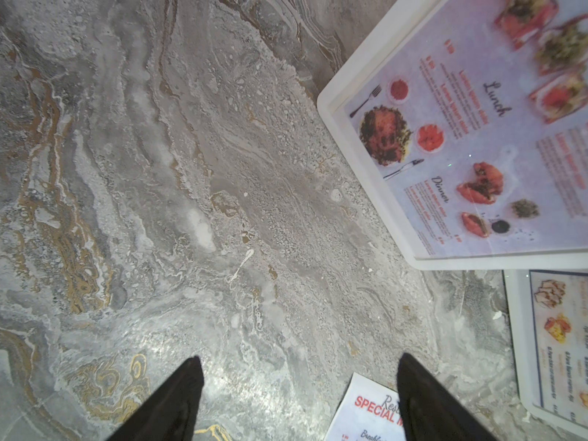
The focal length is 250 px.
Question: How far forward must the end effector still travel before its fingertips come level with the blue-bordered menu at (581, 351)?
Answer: About 3.3 inches.

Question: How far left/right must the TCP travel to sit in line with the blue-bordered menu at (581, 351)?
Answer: Just about 9.8 inches to the right.

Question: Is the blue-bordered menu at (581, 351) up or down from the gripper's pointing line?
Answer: It's down in the gripper's frame.

